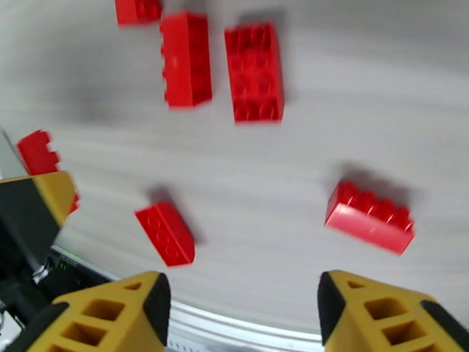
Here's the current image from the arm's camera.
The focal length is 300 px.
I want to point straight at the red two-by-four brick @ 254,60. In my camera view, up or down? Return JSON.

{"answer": "up"}

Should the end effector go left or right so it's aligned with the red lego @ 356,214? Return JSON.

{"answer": "right"}

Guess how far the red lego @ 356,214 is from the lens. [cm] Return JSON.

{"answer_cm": 17.8}

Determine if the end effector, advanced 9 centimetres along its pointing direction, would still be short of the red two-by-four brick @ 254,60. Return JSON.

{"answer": true}

